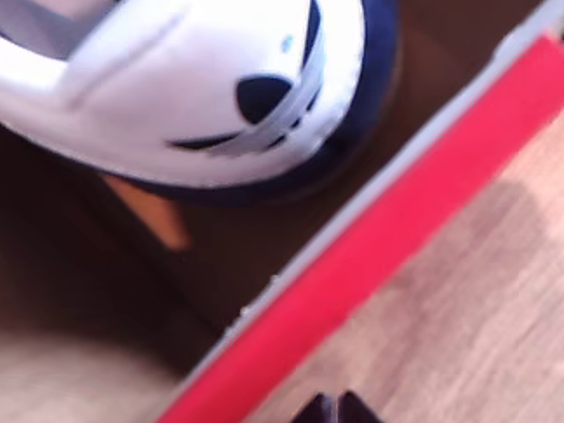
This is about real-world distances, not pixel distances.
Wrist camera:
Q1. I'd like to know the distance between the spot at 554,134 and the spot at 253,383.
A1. about 5 inches

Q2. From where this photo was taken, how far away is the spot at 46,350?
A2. about 5 inches

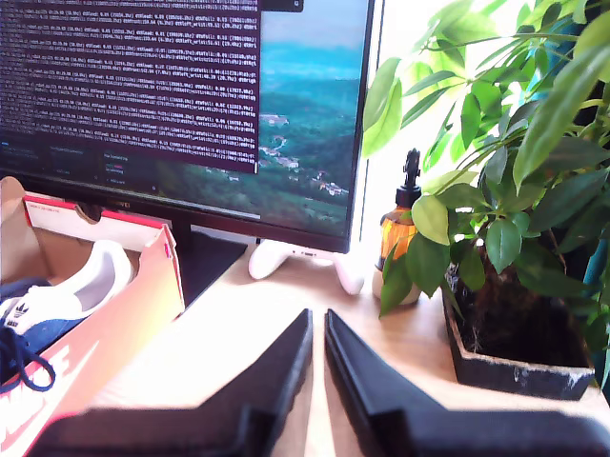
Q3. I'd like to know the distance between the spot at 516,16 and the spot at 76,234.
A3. about 21 inches

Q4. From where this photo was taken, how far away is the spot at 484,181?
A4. about 15 inches

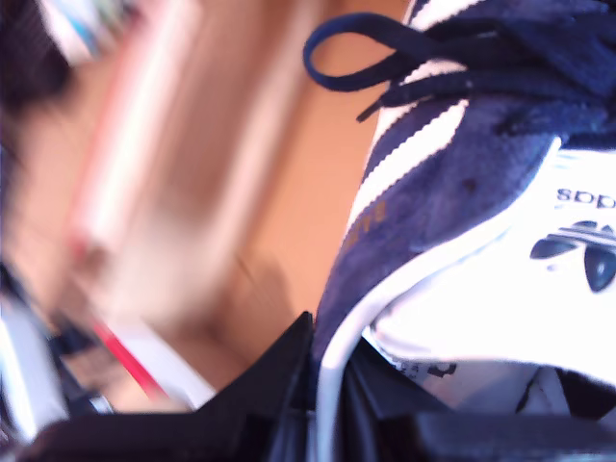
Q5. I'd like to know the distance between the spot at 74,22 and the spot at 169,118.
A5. about 8 inches

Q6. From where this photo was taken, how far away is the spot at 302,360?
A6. about 4 inches

